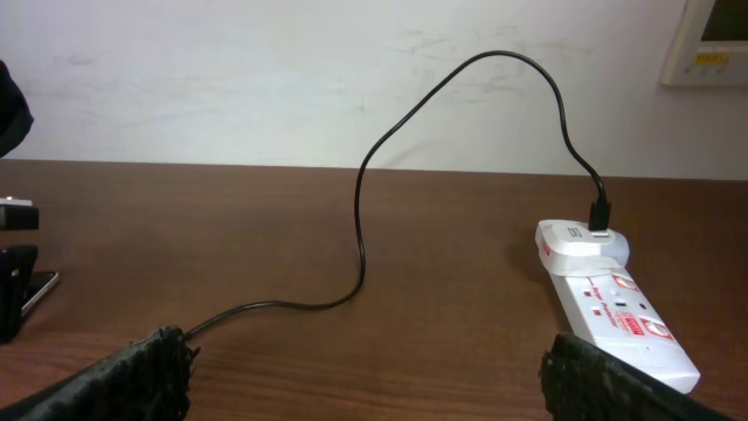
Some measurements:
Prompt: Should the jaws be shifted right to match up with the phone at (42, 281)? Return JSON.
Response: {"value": false}

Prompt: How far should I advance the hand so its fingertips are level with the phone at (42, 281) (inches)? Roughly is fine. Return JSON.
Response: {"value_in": 10}

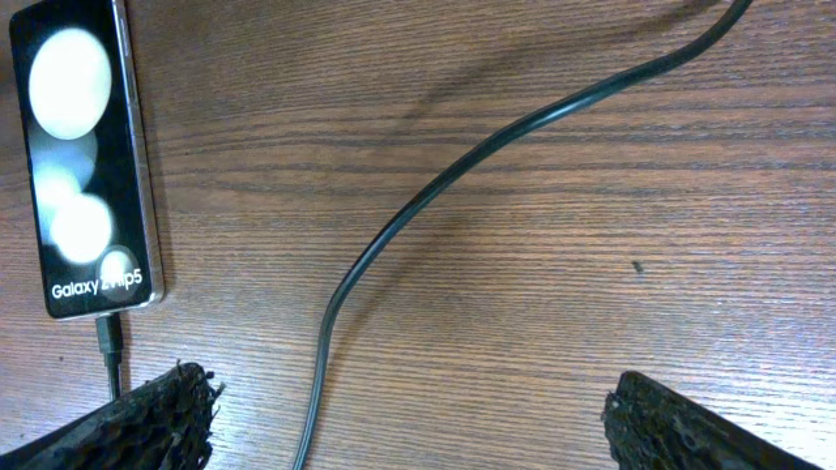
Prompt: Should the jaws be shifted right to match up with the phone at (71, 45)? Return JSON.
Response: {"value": false}

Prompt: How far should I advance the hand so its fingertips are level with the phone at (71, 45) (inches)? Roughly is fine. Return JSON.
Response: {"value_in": 6}

